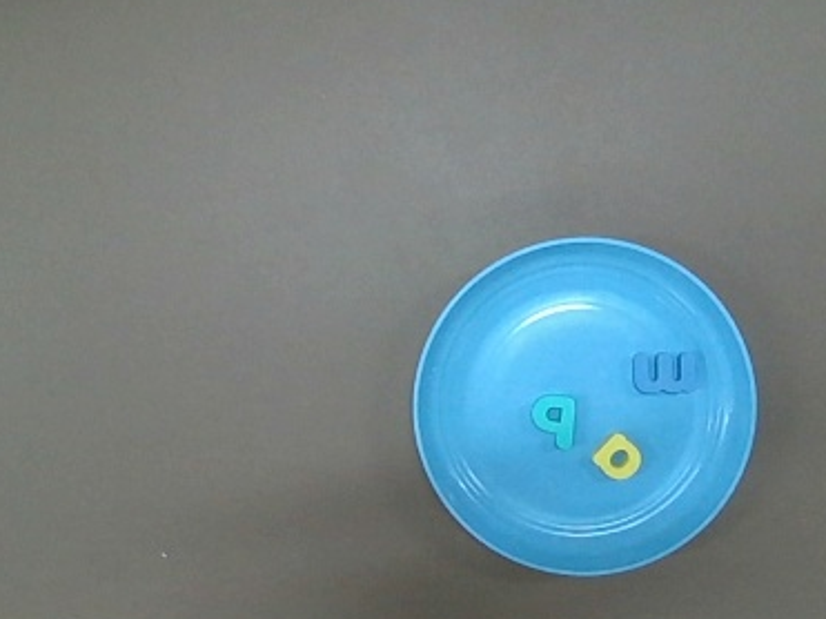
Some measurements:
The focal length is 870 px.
Question: Let's figure out how wide the blue plate at x=584, y=384 is. [m] Roughly is fine.
Answer: 0.20

Question: From this vantage point, how far off is the blue plate at x=584, y=384? [m] Roughly is fine.
Answer: 0.52

